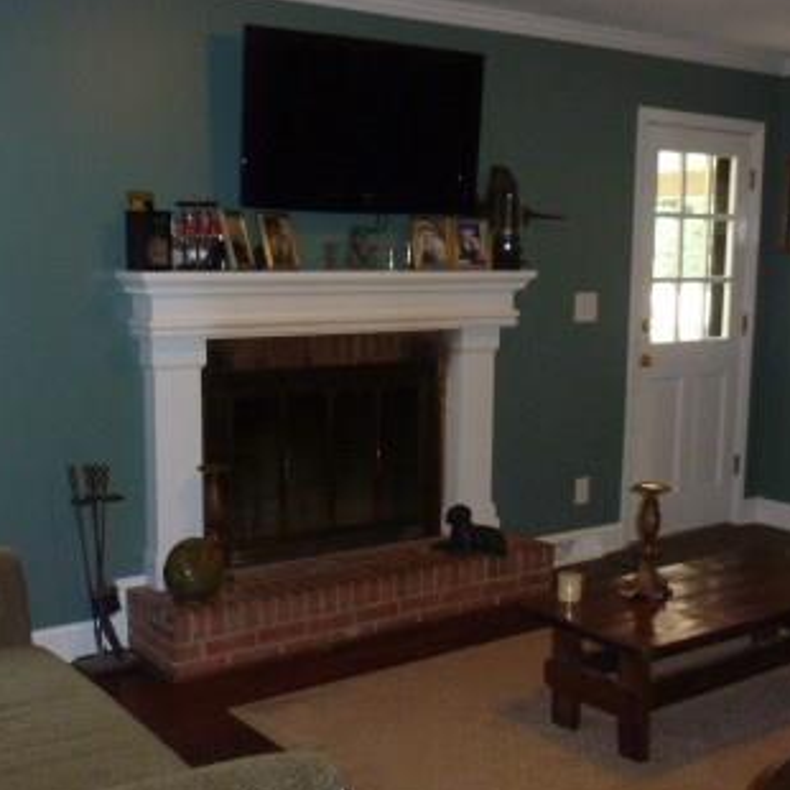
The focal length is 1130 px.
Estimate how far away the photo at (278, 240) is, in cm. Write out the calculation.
Edges: (274, 212), (283, 270)
Physical size ≈ 21.2 cm
Apparent size = sqrt((283 - 274)^2 + (270 - 212)^2) = 59 px
Distance = focal length * physical size / apparent size = 1130 * 21.2 / 59 = 406.0 cm
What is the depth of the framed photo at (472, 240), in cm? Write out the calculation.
Edges: (471, 217), (473, 269)
Physical size ≈ 20.7 cm
Apparent size = sqrt((473 - 471)^2 + (269 - 217)^2) = 52 px
Distance = focal length * physical size / apparent size = 1130 * 20.7 / 52 = 449.8 cm
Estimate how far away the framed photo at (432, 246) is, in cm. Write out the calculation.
Edges: (432, 217), (432, 270)
Physical size ≈ 20.8 cm
Apparent size = 270 - 217 = 53 px
Distance = focal length * physical size / apparent size = 1130 * 20.8 / 53 = 443.5 cm
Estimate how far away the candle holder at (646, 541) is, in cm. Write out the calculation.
Edges: (644, 480), (646, 602)
Physical size ≈ 38.2 cm
Apparent size = sqrt((646 - 644)^2 + (602 - 480)^2) = 122 px
Distance = focal length * physical size / apparent size = 1130 * 38.2 / 122 = 353.8 cm
